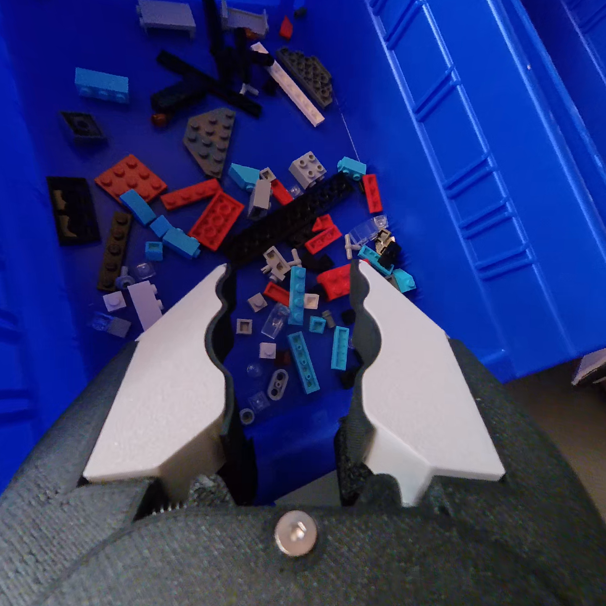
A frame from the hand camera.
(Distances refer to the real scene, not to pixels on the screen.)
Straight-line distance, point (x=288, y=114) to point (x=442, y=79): 4 inches.
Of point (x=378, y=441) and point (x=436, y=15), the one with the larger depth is point (x=436, y=15).
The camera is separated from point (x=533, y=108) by 6 inches.
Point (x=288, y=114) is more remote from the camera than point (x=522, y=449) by 6 inches.
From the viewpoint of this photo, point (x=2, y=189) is 5 inches away.
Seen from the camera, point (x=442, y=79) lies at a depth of 7 inches.
